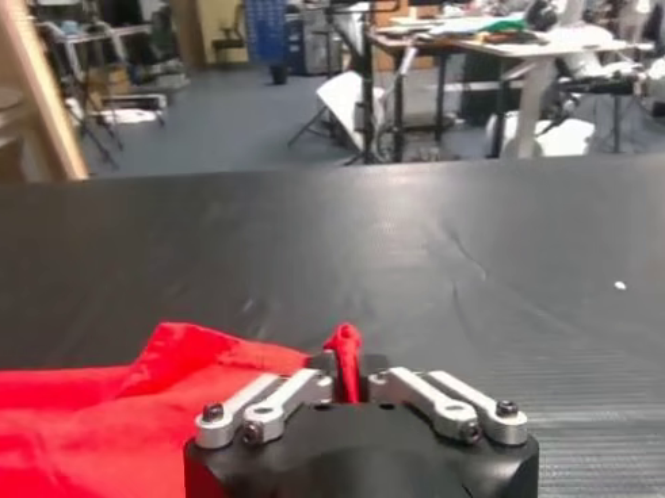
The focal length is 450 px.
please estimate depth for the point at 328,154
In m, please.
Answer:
3.051 m.
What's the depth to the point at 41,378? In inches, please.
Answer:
9.2 in.
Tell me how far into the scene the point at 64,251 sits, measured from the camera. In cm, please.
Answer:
37.5 cm.
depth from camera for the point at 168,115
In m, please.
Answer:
4.369 m.
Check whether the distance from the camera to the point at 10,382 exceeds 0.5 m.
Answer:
No.
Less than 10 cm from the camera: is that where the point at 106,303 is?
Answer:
No.
